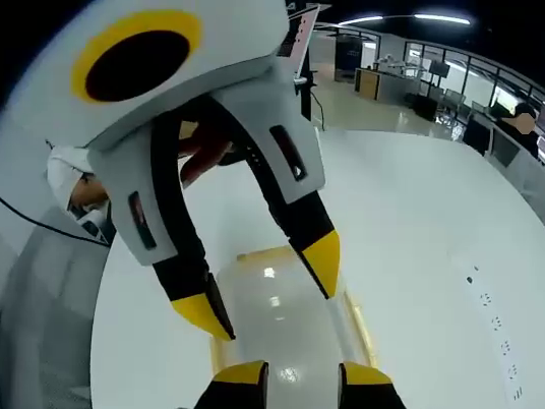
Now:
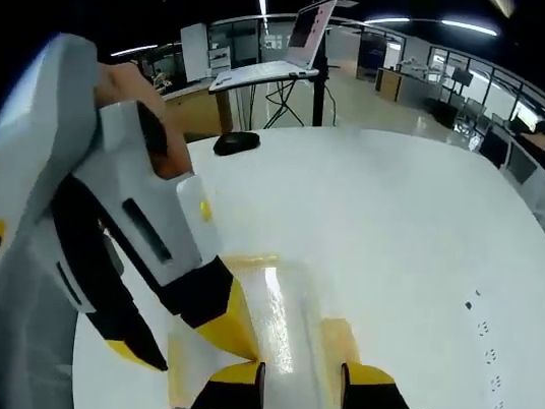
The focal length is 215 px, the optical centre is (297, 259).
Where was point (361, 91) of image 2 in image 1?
[341, 92]
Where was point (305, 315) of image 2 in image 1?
[322, 303]
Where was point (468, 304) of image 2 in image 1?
[469, 279]
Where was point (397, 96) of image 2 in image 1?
[376, 94]
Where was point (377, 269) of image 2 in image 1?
[381, 256]
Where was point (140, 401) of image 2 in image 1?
[167, 407]
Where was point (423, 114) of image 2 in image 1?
[404, 110]
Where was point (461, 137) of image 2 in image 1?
[443, 129]
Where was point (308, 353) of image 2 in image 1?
[330, 337]
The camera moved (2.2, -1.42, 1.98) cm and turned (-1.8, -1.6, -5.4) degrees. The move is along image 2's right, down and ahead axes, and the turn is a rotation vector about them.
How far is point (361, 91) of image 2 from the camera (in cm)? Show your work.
Same point in image 1: (341, 92)
Lens distortion: too large to triangulate
Depth ~ 330.8 cm
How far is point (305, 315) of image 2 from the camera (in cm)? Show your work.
Same point in image 1: (322, 303)
Lens distortion: small
Corrected for the turn = (322, 303) rotated by (1.8, 1.6, 5.4) degrees = (324, 299)
Shift in x = 324 - 305 = 19 px
Pixels from centre = 324 - 297 = 27 px
Depth = (focal length * move right - pixels from centre * move ahead) / shift = (215 * 2.2 - 27 * 1.98) / 19 = (473 - 53.46) / 19 = 419.54 / 19 = 22.1 cm
